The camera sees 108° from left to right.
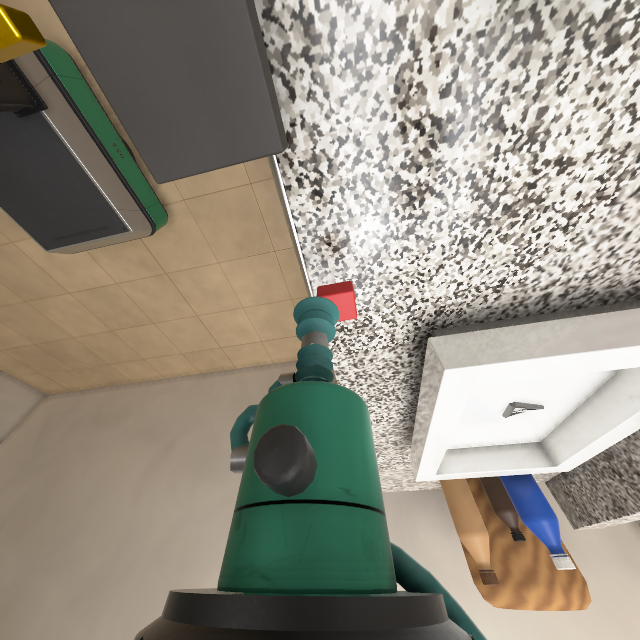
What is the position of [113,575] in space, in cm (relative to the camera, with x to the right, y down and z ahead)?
(-96.3, 119.2, 107.1)

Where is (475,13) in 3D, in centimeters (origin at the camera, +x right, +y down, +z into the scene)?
(9.5, -18.6, 14.0)

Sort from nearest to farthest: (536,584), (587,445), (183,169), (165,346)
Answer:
(183,169), (587,445), (536,584), (165,346)

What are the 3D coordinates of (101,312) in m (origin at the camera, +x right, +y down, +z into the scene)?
(-1.399, -0.048, 1.471)

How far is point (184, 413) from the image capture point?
1656mm

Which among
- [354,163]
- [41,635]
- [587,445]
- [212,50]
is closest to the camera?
[212,50]

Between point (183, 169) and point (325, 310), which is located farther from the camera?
point (183, 169)

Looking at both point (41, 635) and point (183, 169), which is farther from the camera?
point (41, 635)

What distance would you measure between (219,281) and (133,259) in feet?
1.449

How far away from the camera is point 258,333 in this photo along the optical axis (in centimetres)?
161.2

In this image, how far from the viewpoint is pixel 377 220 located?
22.0 cm

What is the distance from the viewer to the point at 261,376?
5.788 feet

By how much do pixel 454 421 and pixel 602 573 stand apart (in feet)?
3.923

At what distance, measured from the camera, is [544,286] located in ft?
0.894

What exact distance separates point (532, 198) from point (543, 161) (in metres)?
0.029

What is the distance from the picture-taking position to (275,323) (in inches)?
61.04

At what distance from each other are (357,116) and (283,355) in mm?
1686

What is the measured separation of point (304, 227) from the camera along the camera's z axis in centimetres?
22.4

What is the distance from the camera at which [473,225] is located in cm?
22.4

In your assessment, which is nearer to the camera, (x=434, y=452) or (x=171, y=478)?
(x=434, y=452)

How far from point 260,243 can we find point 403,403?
1.031m

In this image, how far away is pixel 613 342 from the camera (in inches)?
9.15

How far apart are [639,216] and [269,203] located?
3.560 feet
